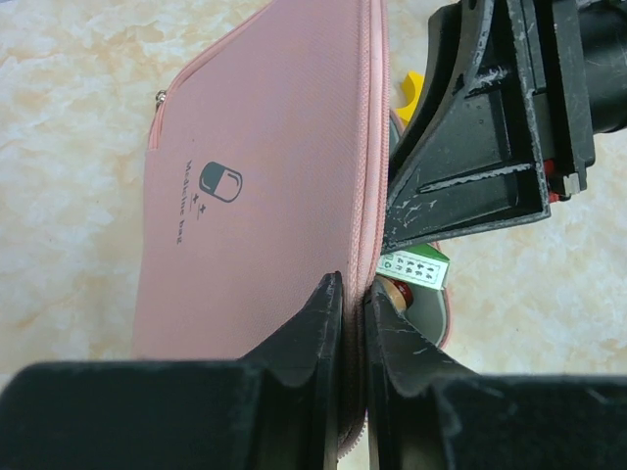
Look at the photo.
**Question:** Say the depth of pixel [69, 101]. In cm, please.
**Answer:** Somewhere near 43 cm.

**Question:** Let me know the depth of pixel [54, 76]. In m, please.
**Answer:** The depth is 0.44 m.

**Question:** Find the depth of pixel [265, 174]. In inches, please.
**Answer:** Roughly 8 in.

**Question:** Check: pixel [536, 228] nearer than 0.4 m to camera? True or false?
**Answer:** False.

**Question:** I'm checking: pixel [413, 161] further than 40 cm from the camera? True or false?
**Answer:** False.

